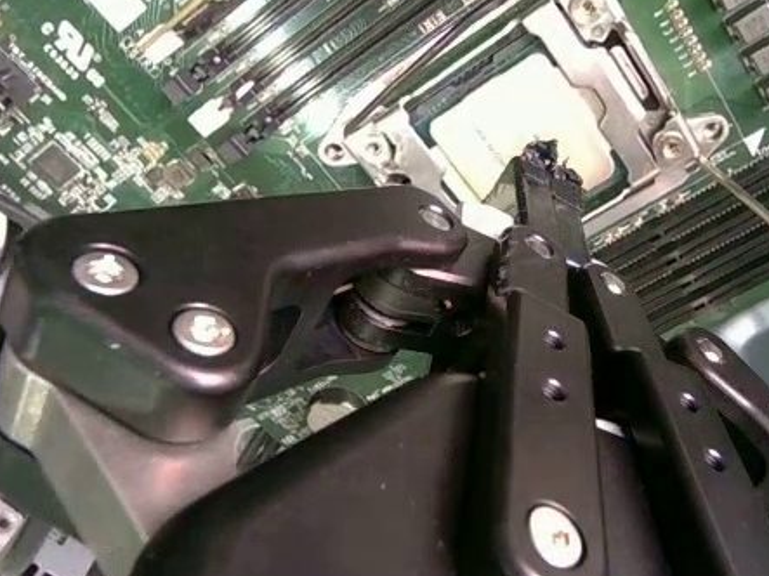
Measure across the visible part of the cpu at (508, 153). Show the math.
Physical size ≈ 4.1 cm
Opposite edges: (463, 181), (588, 106)
Size in pixels = √((588 - 463)² + (181 - 106)²) = 146 px
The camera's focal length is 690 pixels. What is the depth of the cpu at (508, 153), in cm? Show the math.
Distance = focal length × physical size / size in pixels = 690 × 4.1 / 146 = 19.4 cm
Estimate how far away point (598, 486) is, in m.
0.072
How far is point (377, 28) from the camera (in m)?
0.182
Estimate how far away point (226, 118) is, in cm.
18.1
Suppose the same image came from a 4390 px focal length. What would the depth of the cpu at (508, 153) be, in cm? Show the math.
Distance = focal length × physical size / size in pixels = 4390 × 4.1 / 146 = 123.3 cm
